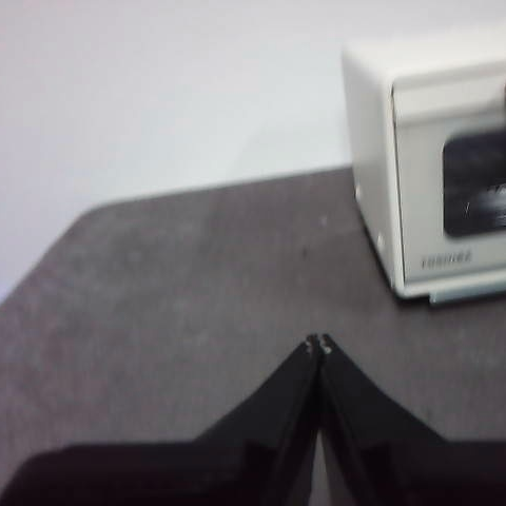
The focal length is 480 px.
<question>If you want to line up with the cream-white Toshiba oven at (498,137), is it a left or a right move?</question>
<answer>Hmm, right.</answer>
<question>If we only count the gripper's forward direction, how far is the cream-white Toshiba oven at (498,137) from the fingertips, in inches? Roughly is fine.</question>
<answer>Something like 9 in.</answer>
